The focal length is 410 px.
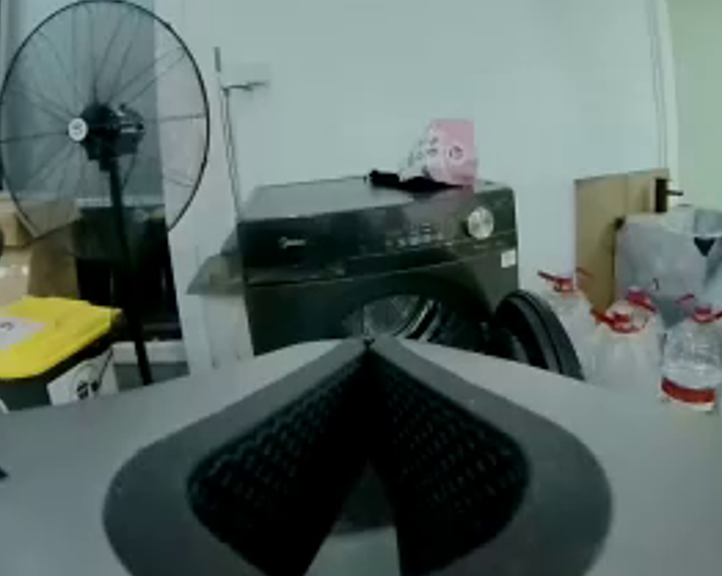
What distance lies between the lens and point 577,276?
6.044 feet

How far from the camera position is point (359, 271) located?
2.766 ft

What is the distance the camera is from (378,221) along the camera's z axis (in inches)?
32.03

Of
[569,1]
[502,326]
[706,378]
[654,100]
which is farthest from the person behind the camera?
[654,100]

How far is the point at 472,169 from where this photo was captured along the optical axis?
890mm

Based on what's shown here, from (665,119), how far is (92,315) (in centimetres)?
252.0

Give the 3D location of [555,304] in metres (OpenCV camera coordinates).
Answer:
(0.688, 0.088, 1.455)

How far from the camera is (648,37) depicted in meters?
1.55

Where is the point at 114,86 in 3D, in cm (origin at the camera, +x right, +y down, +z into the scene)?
(-82.4, -59.7, 113.4)

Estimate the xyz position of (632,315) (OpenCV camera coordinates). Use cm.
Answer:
(78.5, 12.6, 113.5)

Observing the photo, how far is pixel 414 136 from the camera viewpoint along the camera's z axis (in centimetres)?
149.4

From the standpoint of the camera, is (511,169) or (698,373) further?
(511,169)

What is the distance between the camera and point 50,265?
140.0 centimetres

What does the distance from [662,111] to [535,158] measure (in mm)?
832

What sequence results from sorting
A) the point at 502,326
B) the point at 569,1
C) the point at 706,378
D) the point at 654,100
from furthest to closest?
the point at 654,100
the point at 569,1
the point at 706,378
the point at 502,326

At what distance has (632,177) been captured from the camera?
5.685ft

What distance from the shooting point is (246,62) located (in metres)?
1.29

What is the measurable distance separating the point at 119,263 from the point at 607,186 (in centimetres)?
202.5

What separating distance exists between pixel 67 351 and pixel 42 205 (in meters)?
0.69

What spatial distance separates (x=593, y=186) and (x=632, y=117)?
42.4cm

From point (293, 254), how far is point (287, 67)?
883mm

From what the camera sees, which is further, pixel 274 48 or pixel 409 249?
pixel 274 48
